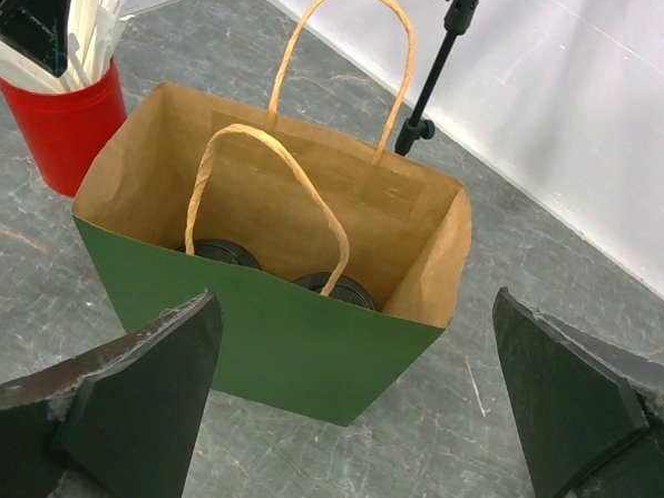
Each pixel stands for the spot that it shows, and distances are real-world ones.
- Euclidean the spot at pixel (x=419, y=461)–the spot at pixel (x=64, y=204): 481 mm
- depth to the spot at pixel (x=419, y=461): 479 mm
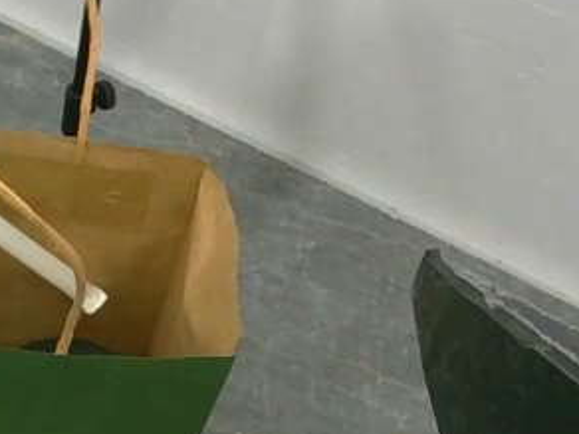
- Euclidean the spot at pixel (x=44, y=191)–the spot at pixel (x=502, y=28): 442 mm
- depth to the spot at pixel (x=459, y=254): 826 mm
